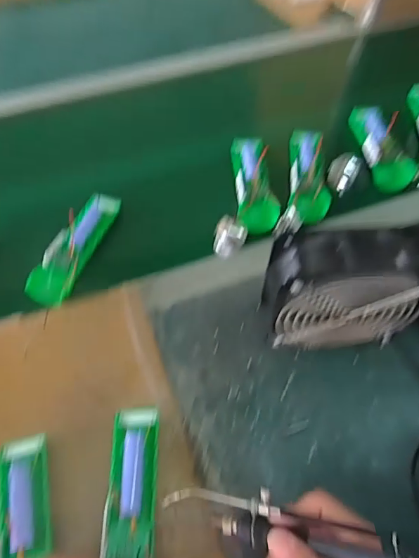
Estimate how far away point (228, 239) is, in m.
0.514
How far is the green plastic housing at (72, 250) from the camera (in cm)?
52.5
